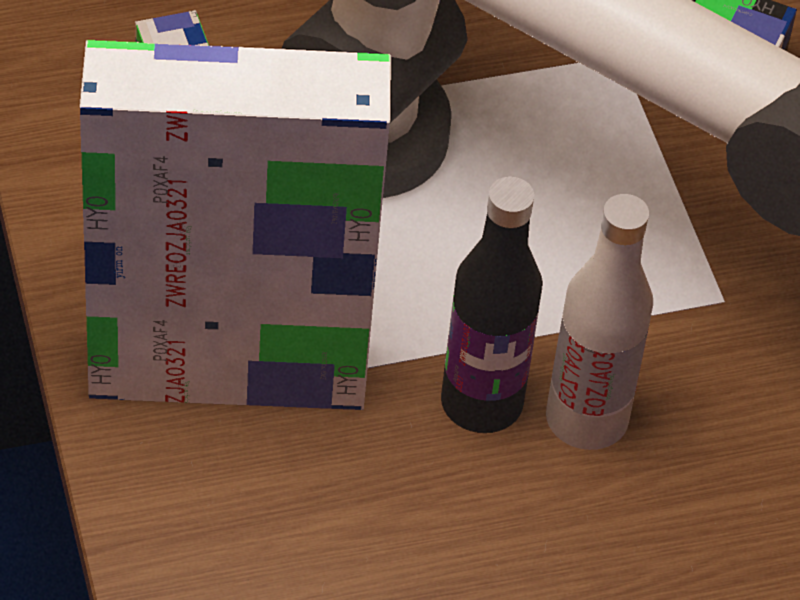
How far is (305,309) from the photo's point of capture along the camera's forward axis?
2086 millimetres

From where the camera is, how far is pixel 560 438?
85.63 inches

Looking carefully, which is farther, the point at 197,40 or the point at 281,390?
the point at 197,40

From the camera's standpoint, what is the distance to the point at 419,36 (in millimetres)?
2202

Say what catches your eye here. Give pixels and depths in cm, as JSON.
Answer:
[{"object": "bottle", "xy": [603, 333], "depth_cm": 206.5}]

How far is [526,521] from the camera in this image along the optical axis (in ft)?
6.992

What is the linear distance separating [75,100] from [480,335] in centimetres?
43.6

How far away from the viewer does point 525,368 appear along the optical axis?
213.6 cm

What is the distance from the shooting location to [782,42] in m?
2.335

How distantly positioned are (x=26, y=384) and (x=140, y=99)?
50.59 inches

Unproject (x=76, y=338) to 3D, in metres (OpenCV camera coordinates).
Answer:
(-0.234, 0.028, 2.204)

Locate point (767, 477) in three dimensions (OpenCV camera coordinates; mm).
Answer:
(261, 126, 2167)

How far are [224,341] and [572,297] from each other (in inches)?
9.65

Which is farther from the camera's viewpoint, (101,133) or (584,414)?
(584,414)

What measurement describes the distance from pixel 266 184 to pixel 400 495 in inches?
10.93

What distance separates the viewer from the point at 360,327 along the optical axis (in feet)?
6.896

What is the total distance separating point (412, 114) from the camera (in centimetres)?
229.0

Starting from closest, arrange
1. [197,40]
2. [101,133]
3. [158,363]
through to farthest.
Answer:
[101,133] < [158,363] < [197,40]
